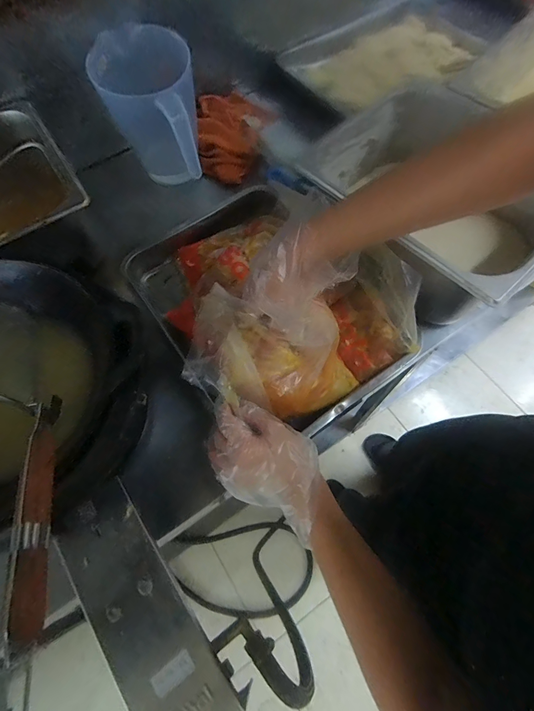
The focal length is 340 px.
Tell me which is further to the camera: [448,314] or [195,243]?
[195,243]

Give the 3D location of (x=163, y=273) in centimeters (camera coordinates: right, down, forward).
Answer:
(-17.0, -13.5, 56.0)

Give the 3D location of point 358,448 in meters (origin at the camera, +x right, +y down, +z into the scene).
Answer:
(0.327, 0.333, 1.213)

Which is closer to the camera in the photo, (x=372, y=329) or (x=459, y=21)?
(x=372, y=329)

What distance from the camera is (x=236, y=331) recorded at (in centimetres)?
39.5

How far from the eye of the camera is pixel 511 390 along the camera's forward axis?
123.7 centimetres

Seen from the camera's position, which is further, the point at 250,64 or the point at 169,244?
the point at 250,64

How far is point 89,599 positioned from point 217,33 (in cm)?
91.6

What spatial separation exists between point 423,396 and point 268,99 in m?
1.055

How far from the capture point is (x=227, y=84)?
0.689 m

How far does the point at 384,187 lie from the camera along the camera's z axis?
0.945 ft

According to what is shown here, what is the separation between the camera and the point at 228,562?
3.648 feet

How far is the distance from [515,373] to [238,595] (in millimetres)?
1249

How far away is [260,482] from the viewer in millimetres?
367

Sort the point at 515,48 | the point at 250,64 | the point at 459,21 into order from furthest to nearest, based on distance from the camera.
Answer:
the point at 459,21 → the point at 250,64 → the point at 515,48

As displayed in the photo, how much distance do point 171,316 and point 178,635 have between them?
0.380 meters

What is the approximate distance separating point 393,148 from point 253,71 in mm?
382

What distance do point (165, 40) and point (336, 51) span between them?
14.18 inches

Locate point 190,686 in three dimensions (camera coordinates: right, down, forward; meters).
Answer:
(-0.069, 0.298, 0.306)

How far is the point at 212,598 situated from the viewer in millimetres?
1070

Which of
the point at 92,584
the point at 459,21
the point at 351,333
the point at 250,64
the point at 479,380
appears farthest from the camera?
the point at 479,380

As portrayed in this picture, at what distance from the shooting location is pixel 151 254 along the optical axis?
1.820ft

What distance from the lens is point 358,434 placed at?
1224 mm
